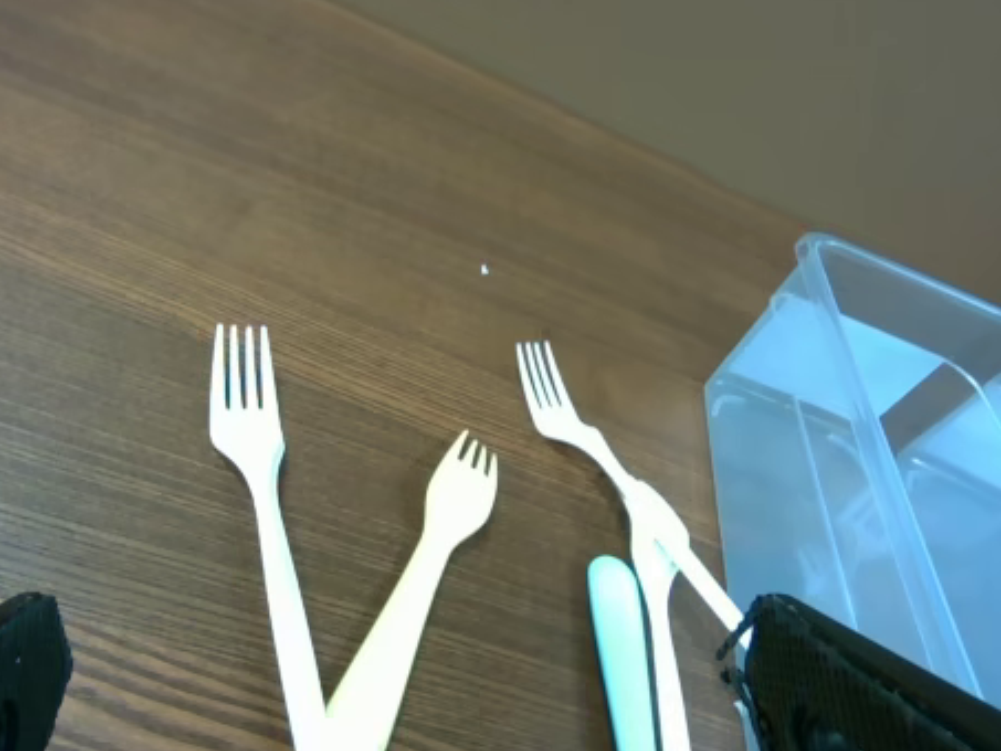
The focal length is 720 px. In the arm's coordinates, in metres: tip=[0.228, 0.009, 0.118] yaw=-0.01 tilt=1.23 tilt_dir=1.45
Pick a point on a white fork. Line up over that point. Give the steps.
White fork: pixel (244, 418)
Going straight down, the gripper lands: below the image
Error right in the image ≈ -0.024 m
Error up in the image ≈ 0.130 m
Image right, in the arm's axes = (cos(yaw), sin(yaw)) = (cos(-0.01), sin(-0.01)) = (1.000, -0.010)
Image up, in the arm's axes = (-sin(yaw), cos(yaw)) = (0.010, 1.000)
Move = error right * image right + error up * image up = -0.024 * (1.000, -0.010) + 0.130 * (0.010, 1.000) = (-0.023, 0.130) m
New position = tip + move = (0.228, 0.009) + (-0.023, 0.130) = (0.205, 0.139) m
Length of the move = sqrt((-0.023)^2 + 0.130^2) = 0.132 m
Already lined up (within 0.02 m)? 0.132 >= 0.02, so no
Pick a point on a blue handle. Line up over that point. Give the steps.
Blue handle: pixel (617, 604)
Going straight down, the gripper lands: below the image
Error right in the image ≈ 0.125 m
Error up in the image ≈ 0.082 m
Image right, in the arm's axes = (cos(yaw), sin(yaw)) = (cos(-0.01), sin(-0.01)) = (1.000, -0.010)
Image up, in the arm's axes = (-sin(yaw), cos(yaw)) = (0.010, 1.000)
Move = error right * image right + error up * image up = 0.125 * (1.000, -0.010) + 0.082 * (0.010, 1.000) = (0.126, 0.081) m
New position = tip + move = (0.228, 0.009) + (0.126, 0.081) = (0.354, 0.090) m
Length of the move = sqrt(0.126^2 + 0.081^2) = 0.150 m
Already lined up (within 0.02 m)? 0.150 >= 0.02, so no
